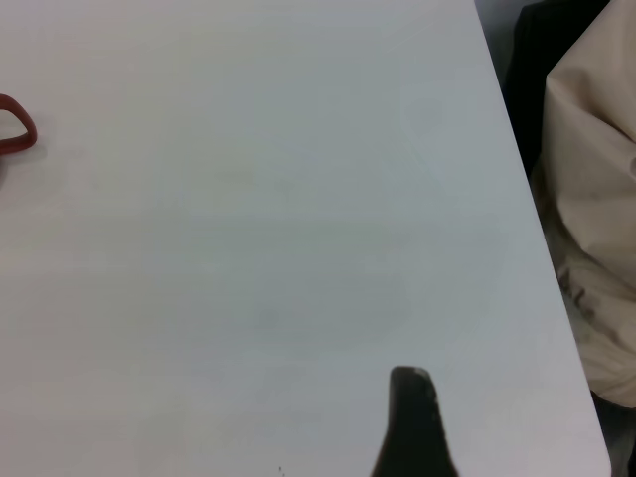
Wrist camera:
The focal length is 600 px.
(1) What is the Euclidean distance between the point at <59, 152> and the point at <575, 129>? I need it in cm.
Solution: 53.6 cm
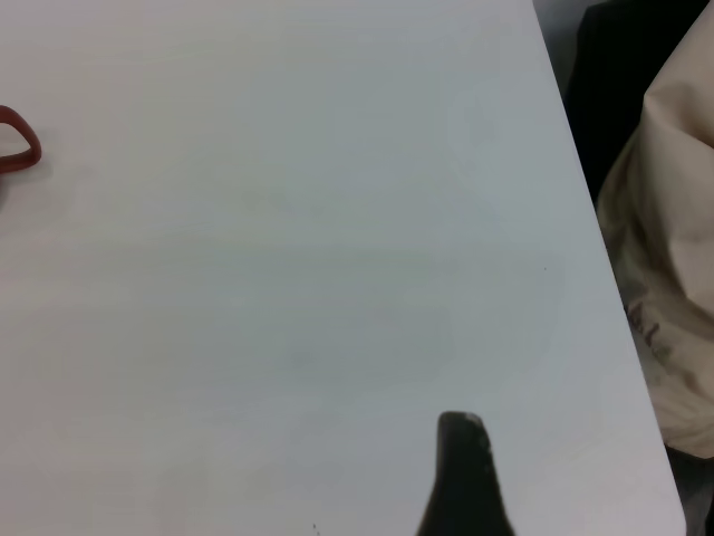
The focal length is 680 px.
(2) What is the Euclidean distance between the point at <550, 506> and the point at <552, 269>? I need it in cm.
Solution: 19.0 cm
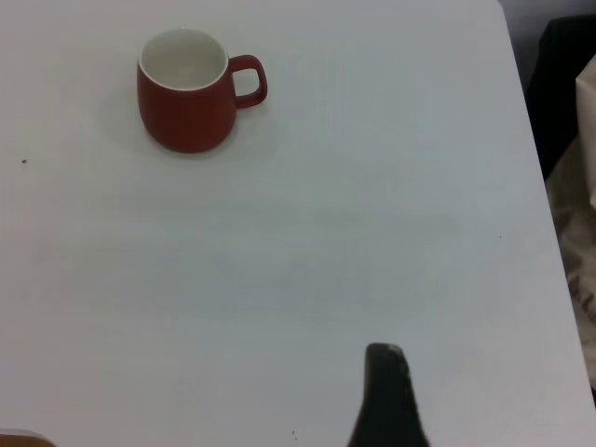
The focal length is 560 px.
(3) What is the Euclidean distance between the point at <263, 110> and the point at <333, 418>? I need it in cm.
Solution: 31.6 cm
